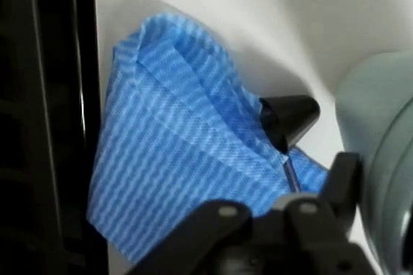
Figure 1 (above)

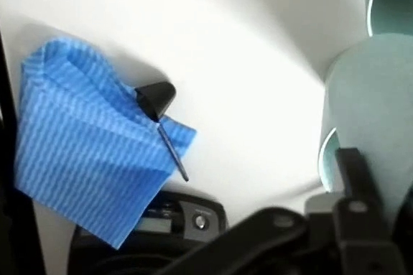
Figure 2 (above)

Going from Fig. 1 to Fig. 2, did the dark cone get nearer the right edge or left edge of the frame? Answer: Left edge
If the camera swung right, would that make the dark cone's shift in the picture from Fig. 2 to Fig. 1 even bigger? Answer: No
